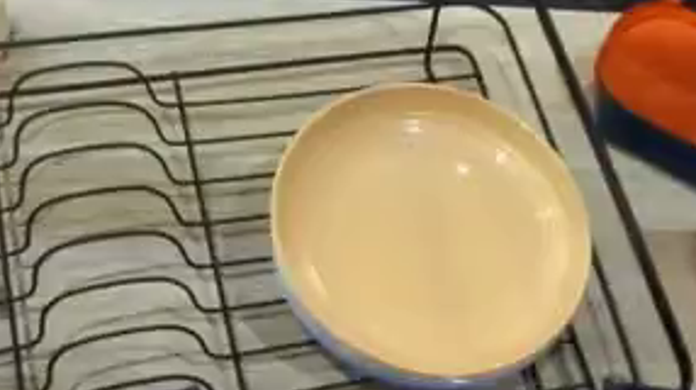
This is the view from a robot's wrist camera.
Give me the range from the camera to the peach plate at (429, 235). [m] 0.496 m.
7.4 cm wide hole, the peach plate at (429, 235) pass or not No.
